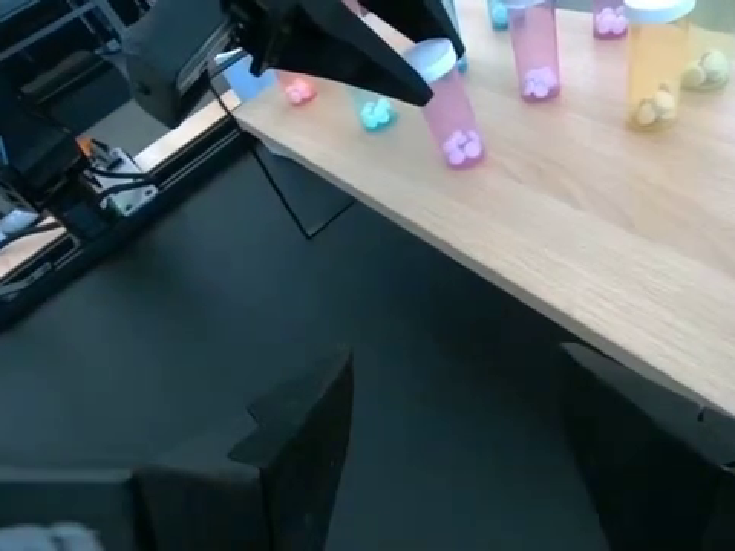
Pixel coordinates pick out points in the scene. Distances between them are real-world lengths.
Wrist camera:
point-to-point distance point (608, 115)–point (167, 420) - 15.5 inches.
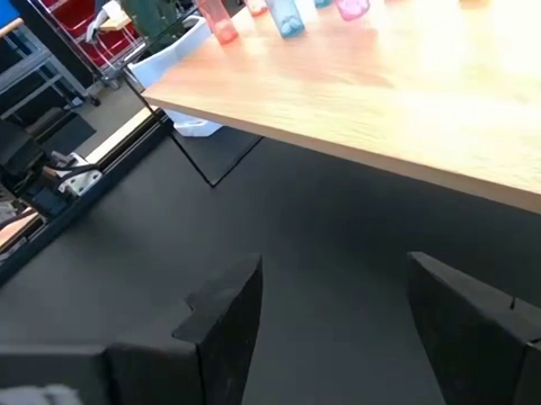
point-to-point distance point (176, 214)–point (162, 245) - 2.0 inches.
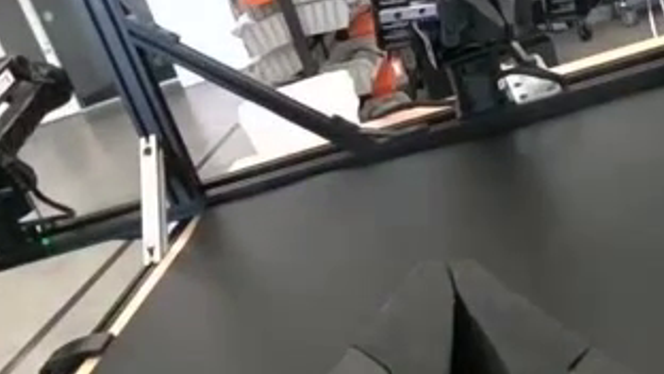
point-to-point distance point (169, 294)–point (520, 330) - 23.1 inches.
